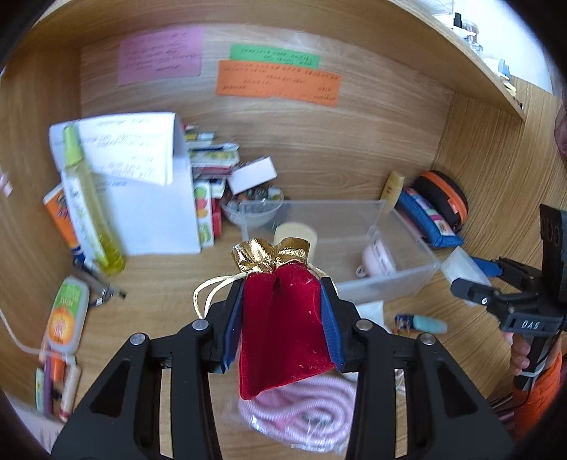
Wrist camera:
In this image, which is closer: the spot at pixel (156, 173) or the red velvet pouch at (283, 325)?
The red velvet pouch at (283, 325).
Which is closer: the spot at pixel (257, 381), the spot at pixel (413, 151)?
The spot at pixel (257, 381).
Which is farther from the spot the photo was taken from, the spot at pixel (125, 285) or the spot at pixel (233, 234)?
The spot at pixel (233, 234).
